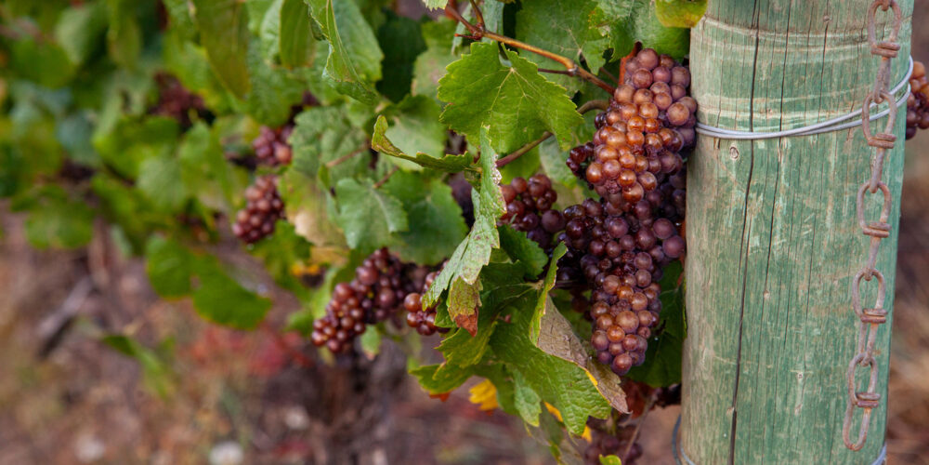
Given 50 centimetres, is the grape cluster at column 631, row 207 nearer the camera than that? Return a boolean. False
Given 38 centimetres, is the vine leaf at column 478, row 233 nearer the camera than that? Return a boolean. False
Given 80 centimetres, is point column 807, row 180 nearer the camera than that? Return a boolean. True
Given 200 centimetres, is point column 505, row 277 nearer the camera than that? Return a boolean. True
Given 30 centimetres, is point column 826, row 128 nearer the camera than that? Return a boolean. False
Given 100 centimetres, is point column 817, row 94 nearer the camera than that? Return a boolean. True
